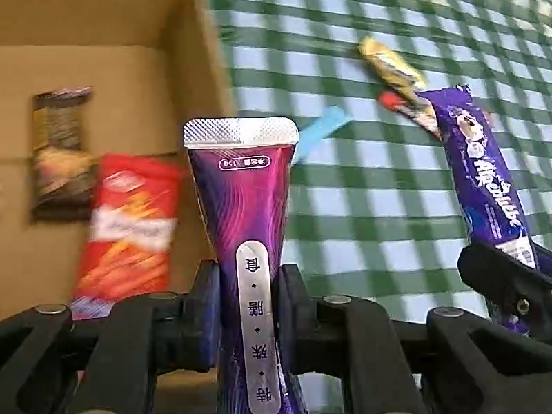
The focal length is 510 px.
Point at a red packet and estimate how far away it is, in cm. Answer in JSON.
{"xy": [128, 228], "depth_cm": 35.6}
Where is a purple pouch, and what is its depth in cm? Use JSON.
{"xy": [242, 200], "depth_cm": 15.1}
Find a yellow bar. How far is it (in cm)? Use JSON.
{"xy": [390, 65], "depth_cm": 56.5}
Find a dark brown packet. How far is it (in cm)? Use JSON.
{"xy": [63, 159], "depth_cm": 38.0}
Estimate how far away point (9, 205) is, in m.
0.36
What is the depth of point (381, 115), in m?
0.56
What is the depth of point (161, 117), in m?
0.45
